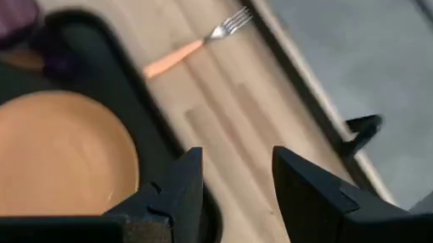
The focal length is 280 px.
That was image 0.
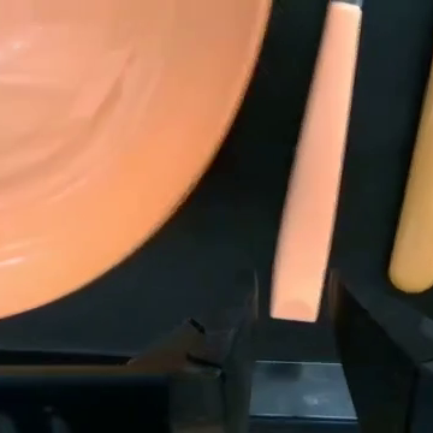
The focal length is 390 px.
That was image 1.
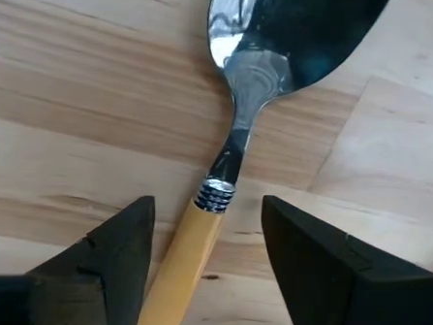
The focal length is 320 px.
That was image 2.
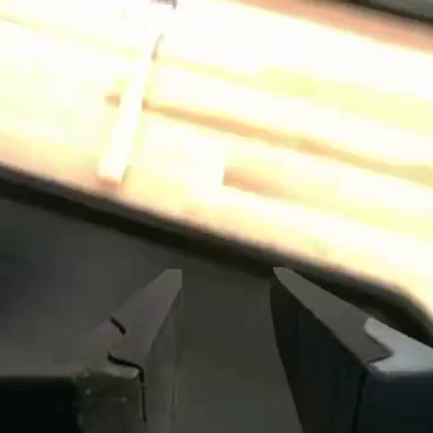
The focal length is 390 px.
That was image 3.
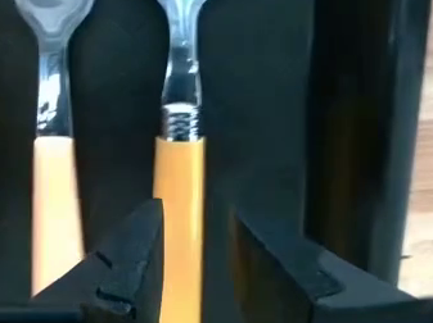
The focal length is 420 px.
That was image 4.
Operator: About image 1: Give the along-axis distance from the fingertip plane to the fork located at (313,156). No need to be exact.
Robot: 29 mm.
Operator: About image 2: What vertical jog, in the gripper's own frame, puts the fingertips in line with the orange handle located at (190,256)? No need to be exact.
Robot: Down: 16 mm.
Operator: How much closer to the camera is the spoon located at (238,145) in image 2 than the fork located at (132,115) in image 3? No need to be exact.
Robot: 227 mm.
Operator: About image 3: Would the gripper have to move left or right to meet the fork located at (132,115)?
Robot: Left.
